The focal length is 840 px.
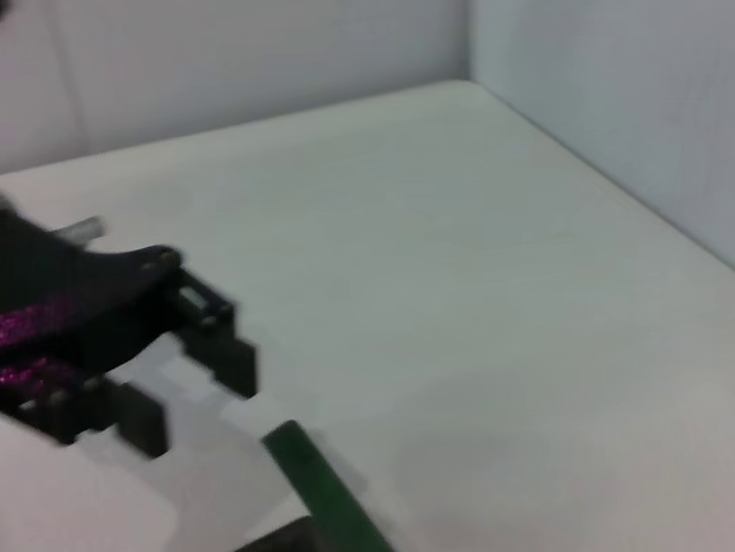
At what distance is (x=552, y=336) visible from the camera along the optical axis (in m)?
0.51

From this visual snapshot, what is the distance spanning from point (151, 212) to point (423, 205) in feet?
0.70

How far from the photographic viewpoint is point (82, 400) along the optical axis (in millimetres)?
280

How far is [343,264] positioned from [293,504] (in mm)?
207

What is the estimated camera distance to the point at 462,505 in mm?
408

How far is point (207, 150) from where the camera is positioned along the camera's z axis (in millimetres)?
747

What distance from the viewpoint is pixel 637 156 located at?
61.0 centimetres

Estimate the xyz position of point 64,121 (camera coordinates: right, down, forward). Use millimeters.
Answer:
(-253, -130, 723)

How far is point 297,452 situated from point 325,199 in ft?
1.16

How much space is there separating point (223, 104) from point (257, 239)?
198 mm

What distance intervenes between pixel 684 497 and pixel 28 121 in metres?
0.58

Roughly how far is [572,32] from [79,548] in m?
0.50

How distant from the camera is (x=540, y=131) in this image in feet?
2.38

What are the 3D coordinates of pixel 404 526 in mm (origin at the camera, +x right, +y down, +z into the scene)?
(18, 120, 401)

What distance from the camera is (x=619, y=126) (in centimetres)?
62.1

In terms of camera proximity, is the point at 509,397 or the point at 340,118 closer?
the point at 509,397

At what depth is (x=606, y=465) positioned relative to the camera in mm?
421

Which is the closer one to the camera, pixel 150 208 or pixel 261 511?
pixel 261 511

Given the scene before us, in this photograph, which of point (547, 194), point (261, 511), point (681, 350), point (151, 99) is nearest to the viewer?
point (261, 511)

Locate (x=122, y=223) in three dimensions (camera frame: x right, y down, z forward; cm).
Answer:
(-18.7, -4.0, 65.5)

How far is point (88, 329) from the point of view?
0.30m

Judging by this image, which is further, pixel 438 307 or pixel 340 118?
pixel 340 118

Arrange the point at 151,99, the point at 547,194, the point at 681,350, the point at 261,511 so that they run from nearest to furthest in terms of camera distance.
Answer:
the point at 261,511 → the point at 681,350 → the point at 547,194 → the point at 151,99
